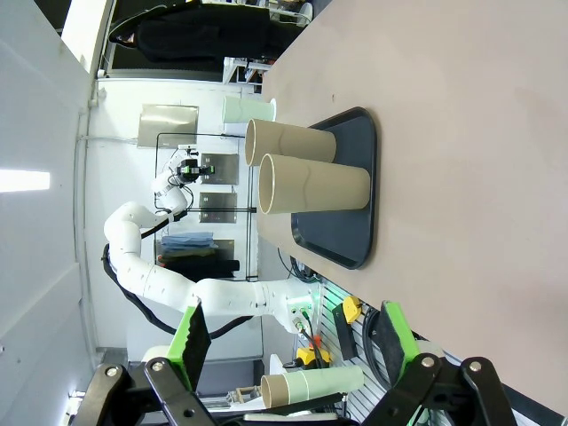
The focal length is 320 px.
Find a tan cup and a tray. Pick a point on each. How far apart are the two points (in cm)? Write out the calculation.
Tan cup: at (267, 137), depth ~ 55.3 cm
Tray: at (338, 235), depth ~ 57.8 cm
Difference in the image plane ~ 21.5 cm
Depth difference = 57.8 - 55.3 = 2.5 cm
Straight-line distance = sqrt(difference in the image plane**2 + depth difference**2) = sqrt(21.5**2 + 2.5**2) = 21.6 cm
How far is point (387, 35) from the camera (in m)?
0.417
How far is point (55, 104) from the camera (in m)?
2.726
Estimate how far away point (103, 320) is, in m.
3.954
